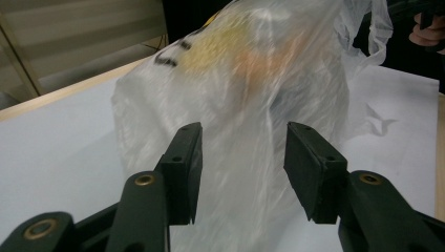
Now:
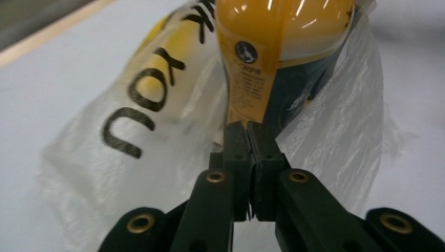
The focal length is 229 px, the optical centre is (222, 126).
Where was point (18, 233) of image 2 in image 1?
[81, 188]
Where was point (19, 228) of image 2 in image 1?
[82, 185]
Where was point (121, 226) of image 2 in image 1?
on the gripper
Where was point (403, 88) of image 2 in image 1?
[359, 134]
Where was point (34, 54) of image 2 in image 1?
[101, 85]
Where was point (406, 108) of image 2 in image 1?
[359, 147]
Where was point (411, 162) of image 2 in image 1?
hidden
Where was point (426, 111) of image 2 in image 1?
[373, 150]
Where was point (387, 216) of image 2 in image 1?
on the gripper
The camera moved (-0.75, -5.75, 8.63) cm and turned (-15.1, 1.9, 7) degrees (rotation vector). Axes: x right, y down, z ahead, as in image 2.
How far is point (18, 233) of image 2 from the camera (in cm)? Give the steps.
Same point in image 1: (81, 188)
Lens distortion: small
Without the rotation = (81, 188) rotated by (15.1, -1.9, -7) degrees = (82, 144)
Disparity in y = 144 − 233 = -89 px
Pixels from centre = 144 − 126 = 18 px
Depth = (focal length × move down − pixels from centre × move ahead) ÷ disparity = (229 × (-5.75) − 18 × 8.63) ÷ (-89) = (-1316.75 − 155.34) ÷ (-89) = -1472.09 ÷ (-89) = 16.5 cm
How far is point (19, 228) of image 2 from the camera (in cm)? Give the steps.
Same point in image 1: (82, 185)
Lens distortion: small
Without the rotation = (82, 185) rotated by (15.1, -1.9, -7) degrees = (82, 141)
Disparity in y = 141 − 228 = -87 px
Pixels from centre = 141 − 126 = 15 px
Depth = (focal length × move down − pixels from centre × move ahead) ÷ disparity = (229 × (-5.75) − 15 × 8.63) ÷ (-87) = (-1316.75 − 129.45) ÷ (-87) = -1446.2 ÷ (-87) = 16.6 cm
